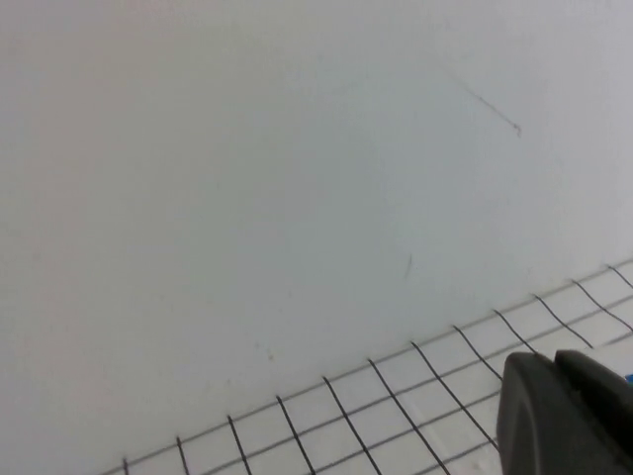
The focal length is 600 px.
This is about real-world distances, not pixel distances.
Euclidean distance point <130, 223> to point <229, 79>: 0.133 m
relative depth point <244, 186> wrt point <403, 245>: -0.102 m
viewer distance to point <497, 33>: 0.506 m
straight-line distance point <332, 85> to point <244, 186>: 0.106 m
